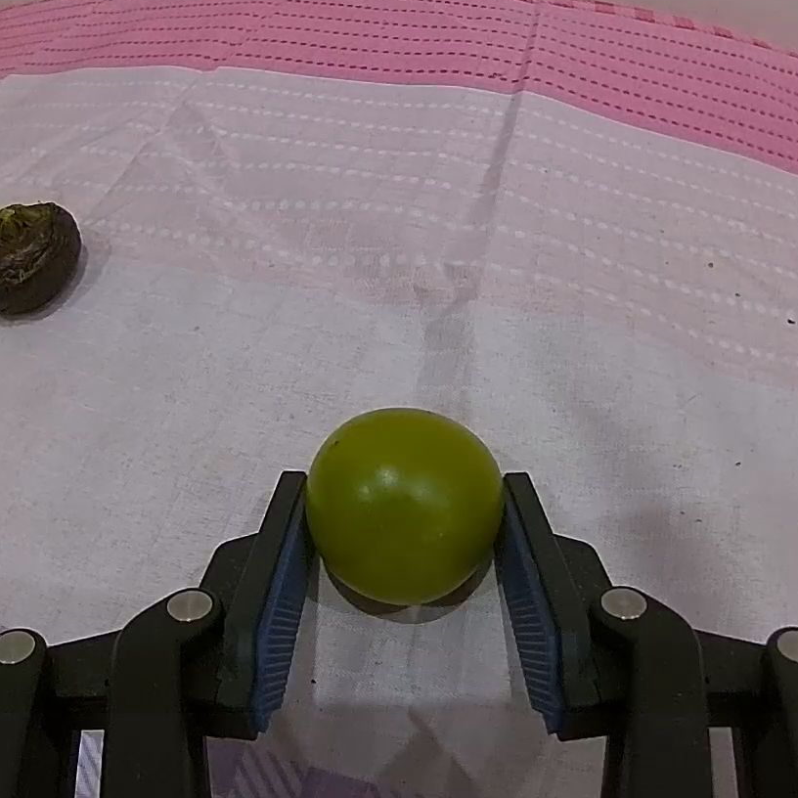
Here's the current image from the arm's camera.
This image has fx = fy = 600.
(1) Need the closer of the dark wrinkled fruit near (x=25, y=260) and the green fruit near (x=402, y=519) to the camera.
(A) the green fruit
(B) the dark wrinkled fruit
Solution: (A) the green fruit
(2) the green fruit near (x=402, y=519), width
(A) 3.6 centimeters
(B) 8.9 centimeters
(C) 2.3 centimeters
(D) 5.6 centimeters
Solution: (A) 3.6 centimeters
